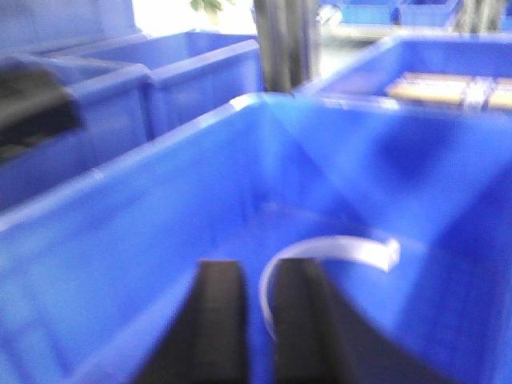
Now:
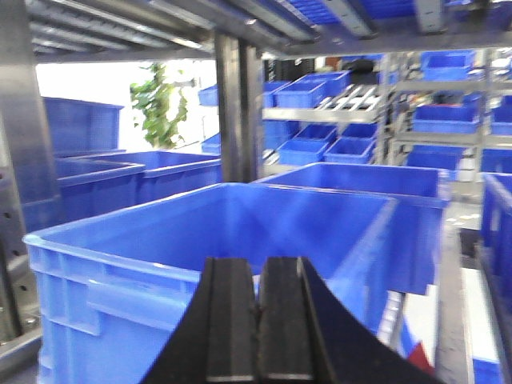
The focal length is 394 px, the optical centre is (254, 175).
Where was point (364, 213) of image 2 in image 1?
[487, 149]
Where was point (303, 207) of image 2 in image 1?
[379, 136]
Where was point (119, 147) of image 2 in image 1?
[137, 27]
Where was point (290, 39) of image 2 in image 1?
out of view
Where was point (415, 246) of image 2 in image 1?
out of view
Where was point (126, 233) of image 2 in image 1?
[88, 221]
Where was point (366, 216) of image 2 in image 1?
[489, 154]
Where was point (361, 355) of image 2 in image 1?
on the gripper
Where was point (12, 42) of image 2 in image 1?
out of view
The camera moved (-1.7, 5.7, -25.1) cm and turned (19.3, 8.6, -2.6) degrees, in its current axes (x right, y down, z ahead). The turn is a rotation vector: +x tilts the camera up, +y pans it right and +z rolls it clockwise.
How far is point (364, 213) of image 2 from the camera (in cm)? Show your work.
Same point in image 1: (487, 149)
Lens distortion: small
Without the rotation = (487, 149) rotated by (-19.3, -8.6, 2.6) degrees = (418, 291)
Shift in y = 291 - 213 = 78 px
Pixels from centre = 291 - 175 = 116 px
Depth = (focal length · move down - pixels from centre · move ahead) / shift = (394 · 5.7 - 116 · (-25.1)) / 78 = (2245.8 - (-2911.6)) / 78 = 5157.4 / 78 = 66.1 cm
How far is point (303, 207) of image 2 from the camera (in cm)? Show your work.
Same point in image 1: (379, 136)
Lens distortion: small
Without the rotation = (379, 136) rotated by (-19.3, -8.6, 2.6) degrees = (317, 274)
Shift in y = 274 - 207 = 67 px
Pixels from centre = 274 - 175 = 99 px
Depth = (focal length · move down - pixels from centre · move ahead) / shift = (394 · 5.7 - 99 · (-25.1)) / 67 = (2245.8 - (-2484.9)) / 67 = 4730.7 / 67 = 70.6 cm
